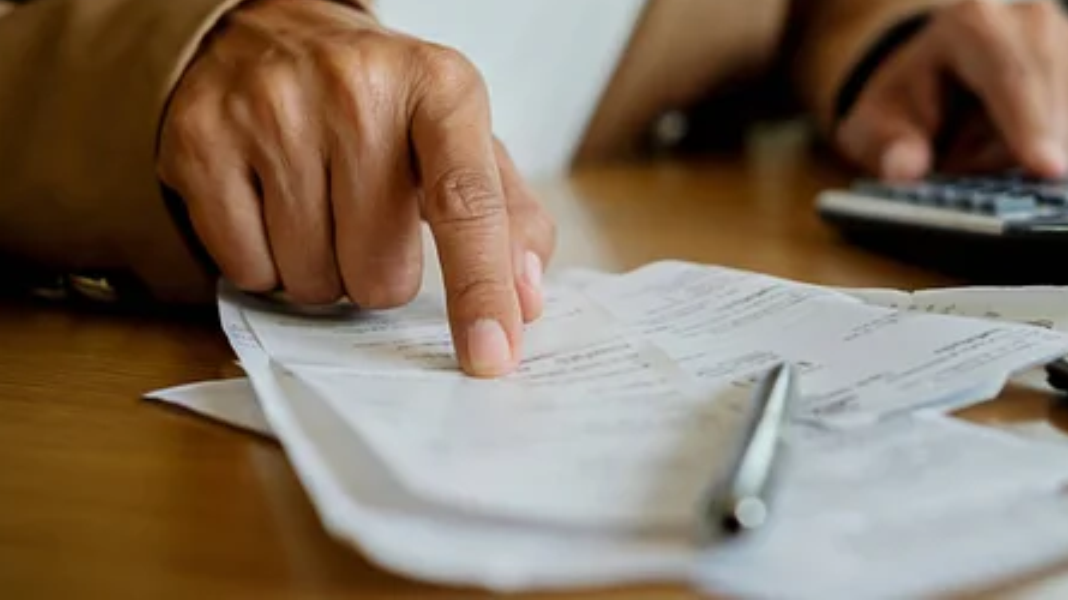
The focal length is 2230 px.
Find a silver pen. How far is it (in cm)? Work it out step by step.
Location: (754, 459)
Endpoints: (726, 536), (788, 363)
Size in the image = √((788 − 726)² + (536 − 363)²) = 184 px
Actual size ≈ 5.2 cm
Depth = focal length × actual size / size in the image = 2230 × 5.2 / 184 = 63.0 cm
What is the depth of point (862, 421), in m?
0.701
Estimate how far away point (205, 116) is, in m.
0.864
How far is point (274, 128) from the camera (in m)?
0.839
